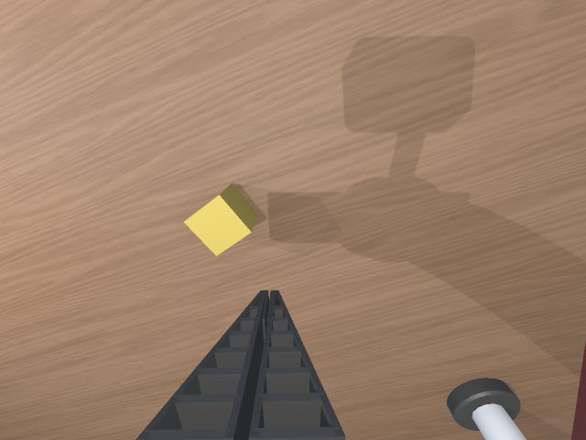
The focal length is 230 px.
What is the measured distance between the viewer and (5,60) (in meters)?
0.190

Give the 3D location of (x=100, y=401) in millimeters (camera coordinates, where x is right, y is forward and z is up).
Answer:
(-296, 359, -280)

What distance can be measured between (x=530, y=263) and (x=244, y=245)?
31.6 cm

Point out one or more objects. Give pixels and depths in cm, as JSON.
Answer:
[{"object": "cube", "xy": [222, 220], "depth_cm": 19.7}]

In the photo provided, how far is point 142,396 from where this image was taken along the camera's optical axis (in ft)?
1.158

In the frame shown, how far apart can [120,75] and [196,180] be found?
0.100 metres

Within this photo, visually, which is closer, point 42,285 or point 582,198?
point 582,198

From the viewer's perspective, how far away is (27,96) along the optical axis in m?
0.200

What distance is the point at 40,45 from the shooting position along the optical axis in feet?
0.610

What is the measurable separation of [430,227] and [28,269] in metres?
0.449

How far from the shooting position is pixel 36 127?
20.9 cm

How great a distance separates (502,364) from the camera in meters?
0.318

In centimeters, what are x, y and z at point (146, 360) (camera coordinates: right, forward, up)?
(-20.3, 32.3, -19.4)

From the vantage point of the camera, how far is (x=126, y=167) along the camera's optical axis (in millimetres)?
222

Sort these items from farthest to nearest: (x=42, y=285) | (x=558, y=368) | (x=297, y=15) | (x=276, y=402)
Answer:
(x=558, y=368) → (x=42, y=285) → (x=297, y=15) → (x=276, y=402)

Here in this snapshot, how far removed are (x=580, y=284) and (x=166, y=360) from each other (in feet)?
1.713

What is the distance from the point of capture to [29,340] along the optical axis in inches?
12.23

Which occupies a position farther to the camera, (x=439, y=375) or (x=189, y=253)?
(x=439, y=375)
